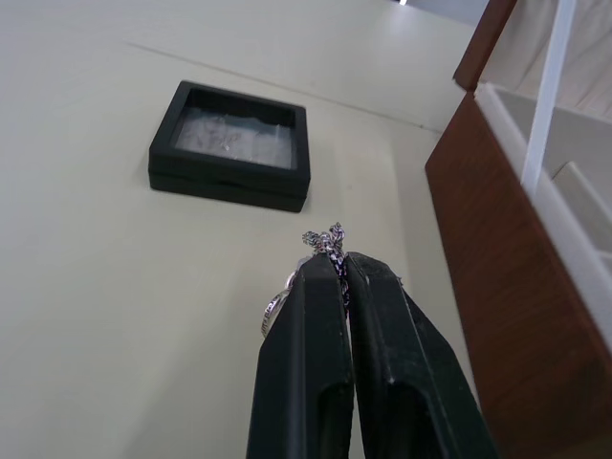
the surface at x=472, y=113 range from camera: 0.188 m
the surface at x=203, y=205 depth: 0.162 m
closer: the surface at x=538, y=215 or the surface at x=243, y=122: the surface at x=538, y=215
